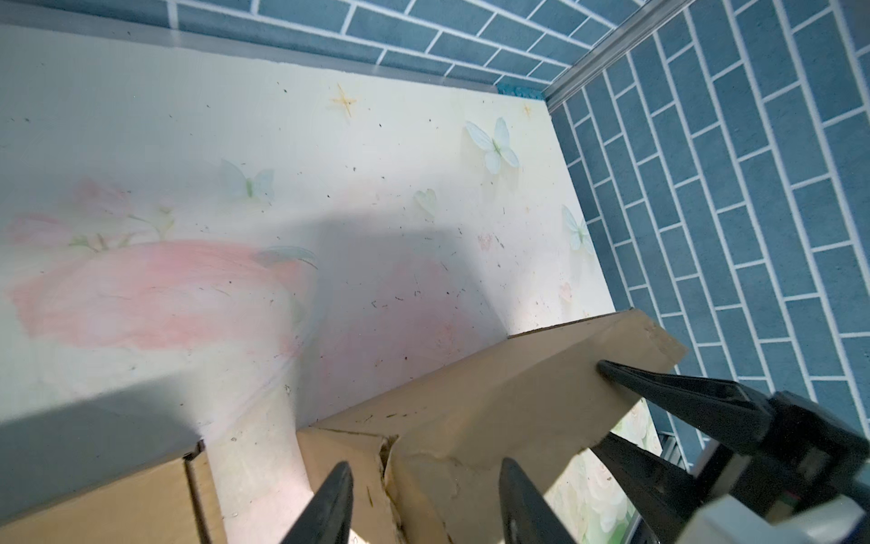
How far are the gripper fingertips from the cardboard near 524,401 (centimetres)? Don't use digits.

Nine centimetres.

